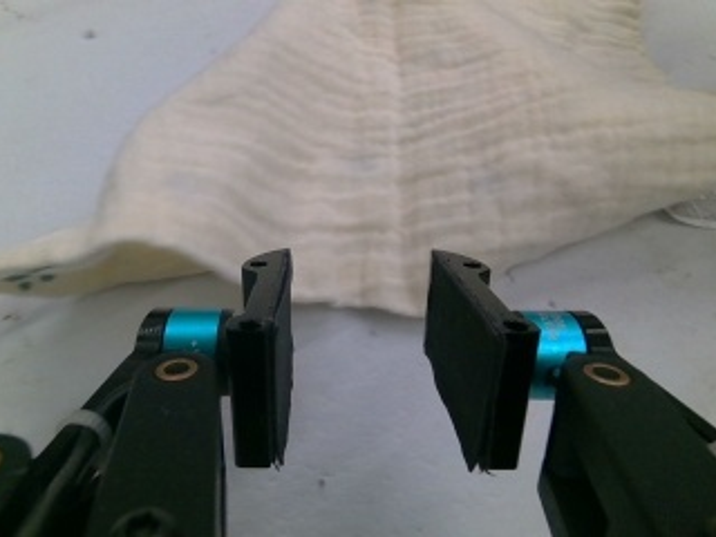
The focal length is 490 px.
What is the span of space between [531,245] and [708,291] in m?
0.074

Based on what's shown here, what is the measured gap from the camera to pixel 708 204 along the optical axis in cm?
21.0

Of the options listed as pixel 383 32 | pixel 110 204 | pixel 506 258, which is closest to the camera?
pixel 110 204

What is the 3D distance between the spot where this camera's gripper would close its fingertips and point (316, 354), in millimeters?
43

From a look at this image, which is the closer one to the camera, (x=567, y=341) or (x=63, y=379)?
(x=567, y=341)

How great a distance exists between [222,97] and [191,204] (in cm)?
4.8

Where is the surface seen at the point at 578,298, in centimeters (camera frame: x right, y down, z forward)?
(7.6, 1.1, 17.7)

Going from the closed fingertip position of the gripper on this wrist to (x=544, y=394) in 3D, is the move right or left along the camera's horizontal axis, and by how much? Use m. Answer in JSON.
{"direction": "right", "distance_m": 0.031}

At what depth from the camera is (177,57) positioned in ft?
0.703

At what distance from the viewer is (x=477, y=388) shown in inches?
3.24

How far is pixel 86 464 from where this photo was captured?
0.059 m

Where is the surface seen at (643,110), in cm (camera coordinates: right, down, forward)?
(9.0, -5.0, 16.2)

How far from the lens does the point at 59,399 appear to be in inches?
5.15

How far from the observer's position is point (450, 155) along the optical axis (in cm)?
16.8

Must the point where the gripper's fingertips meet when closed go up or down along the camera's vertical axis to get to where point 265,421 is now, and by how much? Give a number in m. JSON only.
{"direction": "down", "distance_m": 0.017}

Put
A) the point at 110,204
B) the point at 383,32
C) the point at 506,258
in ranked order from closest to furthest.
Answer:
the point at 110,204 → the point at 506,258 → the point at 383,32

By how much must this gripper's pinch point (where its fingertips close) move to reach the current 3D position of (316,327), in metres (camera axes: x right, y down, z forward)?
(-0.013, 0.012, 0.041)

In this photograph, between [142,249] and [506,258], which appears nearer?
[142,249]

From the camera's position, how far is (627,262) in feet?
0.618

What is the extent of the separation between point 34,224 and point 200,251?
0.238ft

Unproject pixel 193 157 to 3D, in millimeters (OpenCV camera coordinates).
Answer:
(-52, -35, 149)

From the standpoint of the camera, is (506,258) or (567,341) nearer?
(567,341)

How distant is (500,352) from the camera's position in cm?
7.6

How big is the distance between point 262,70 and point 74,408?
0.128 metres

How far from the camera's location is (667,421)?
0.064m

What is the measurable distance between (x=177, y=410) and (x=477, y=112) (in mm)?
147
